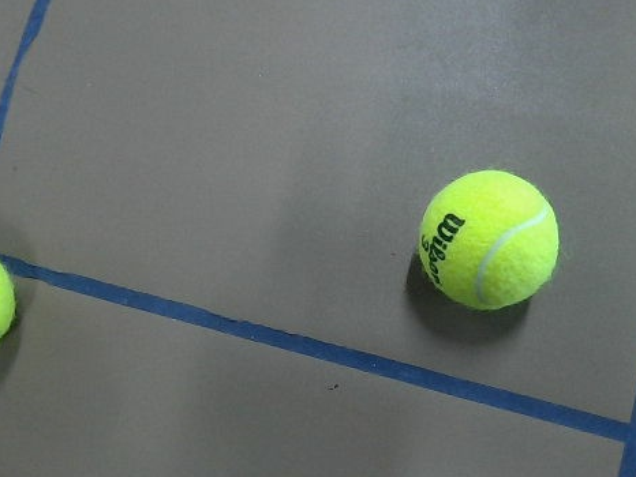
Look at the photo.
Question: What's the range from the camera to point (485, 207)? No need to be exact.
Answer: Close to 29 centimeters.

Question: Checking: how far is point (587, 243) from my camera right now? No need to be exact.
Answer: About 34 centimeters.

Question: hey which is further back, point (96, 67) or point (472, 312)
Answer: My answer is point (96, 67).

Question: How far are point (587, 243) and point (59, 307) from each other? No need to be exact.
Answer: roughly 30 centimeters

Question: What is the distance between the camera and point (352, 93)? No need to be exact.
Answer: Looks like 37 centimeters.

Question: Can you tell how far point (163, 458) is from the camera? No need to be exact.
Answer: Maybe 35 centimeters.

